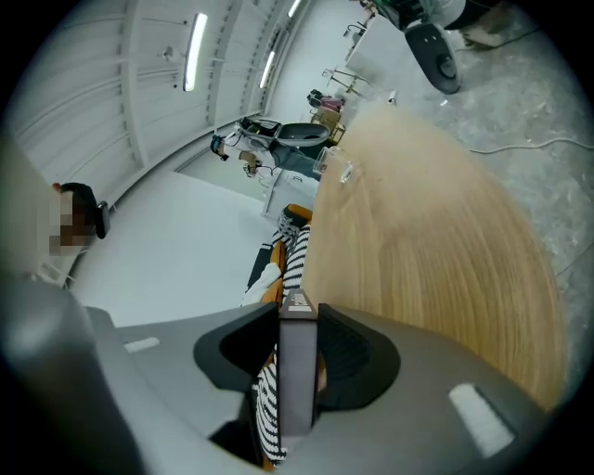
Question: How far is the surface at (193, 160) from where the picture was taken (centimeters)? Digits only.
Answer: 206.1

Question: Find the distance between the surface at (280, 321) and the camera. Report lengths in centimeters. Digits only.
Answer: 8.7

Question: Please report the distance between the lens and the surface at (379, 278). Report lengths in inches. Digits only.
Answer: 6.5

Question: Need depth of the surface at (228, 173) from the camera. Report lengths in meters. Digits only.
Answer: 2.137

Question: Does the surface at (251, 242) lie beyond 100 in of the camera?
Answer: No.

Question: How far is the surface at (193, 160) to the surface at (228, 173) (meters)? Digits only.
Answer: 0.816

